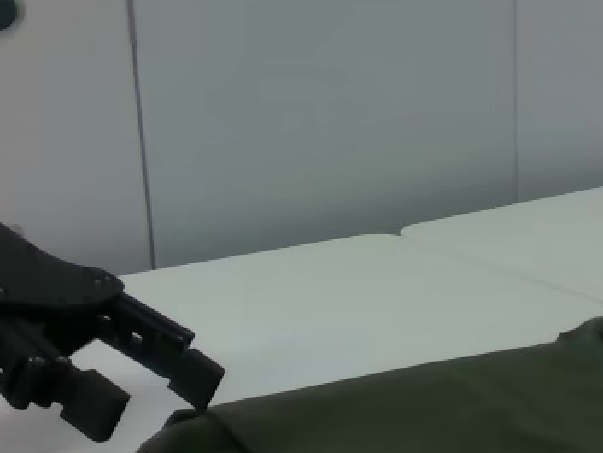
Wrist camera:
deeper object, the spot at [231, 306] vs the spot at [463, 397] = spot at [231, 306]
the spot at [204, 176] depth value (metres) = 0.916
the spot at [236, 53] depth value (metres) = 0.906
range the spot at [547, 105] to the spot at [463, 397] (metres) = 0.585
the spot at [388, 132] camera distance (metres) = 0.983
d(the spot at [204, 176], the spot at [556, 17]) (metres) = 0.397
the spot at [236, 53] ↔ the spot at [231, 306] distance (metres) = 0.268
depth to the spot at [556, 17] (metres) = 1.031
